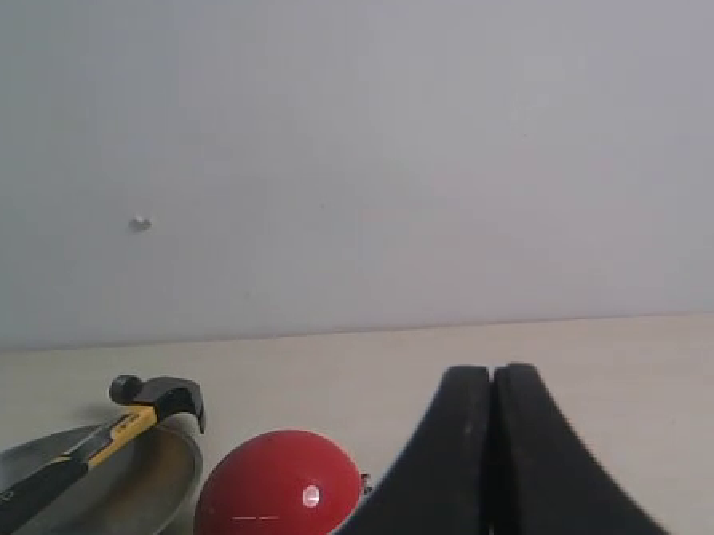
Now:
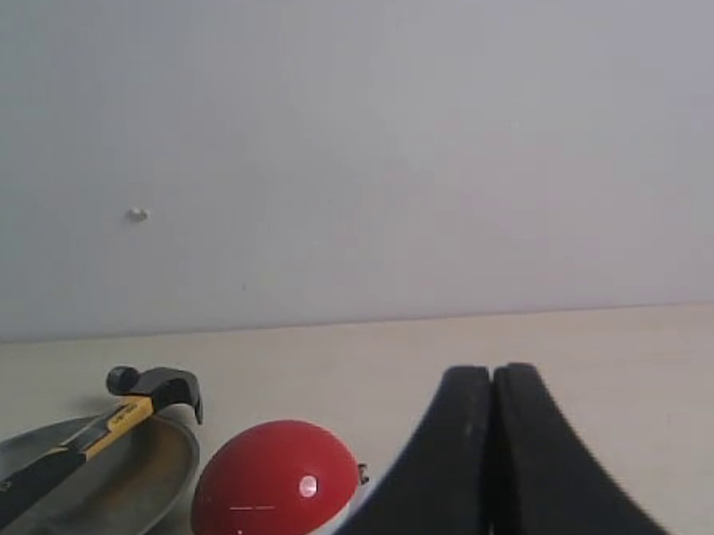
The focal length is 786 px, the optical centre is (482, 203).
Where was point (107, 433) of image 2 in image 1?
[110, 442]
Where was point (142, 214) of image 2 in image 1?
[146, 223]
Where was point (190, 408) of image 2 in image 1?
[193, 417]
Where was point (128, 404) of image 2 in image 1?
[131, 413]
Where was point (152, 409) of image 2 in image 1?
[155, 418]
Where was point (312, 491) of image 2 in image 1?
[315, 501]
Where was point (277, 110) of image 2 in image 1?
[281, 120]
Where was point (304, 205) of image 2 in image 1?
[307, 214]
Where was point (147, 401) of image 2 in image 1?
[150, 410]
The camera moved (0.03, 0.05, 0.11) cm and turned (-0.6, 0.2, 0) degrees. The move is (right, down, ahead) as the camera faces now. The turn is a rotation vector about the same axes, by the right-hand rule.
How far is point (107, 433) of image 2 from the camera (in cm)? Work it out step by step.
Match in image 1: (110, 442)
Lens distortion: small
Without the rotation = (110, 442) rotated by (0.6, -0.2, 0) degrees = (108, 433)
Shift in x = 108 - 107 = 1 px, too small to triangulate
Estimated depth ≈ 54.7 cm
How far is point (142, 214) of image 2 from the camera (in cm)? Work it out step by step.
Match in image 1: (146, 223)
Lens distortion: small
Without the rotation = (146, 223) rotated by (0.6, -0.2, 0) degrees = (143, 215)
Shift in x = 143 - 142 = 1 px, too small to triangulate
Estimated depth ≈ 72.6 cm
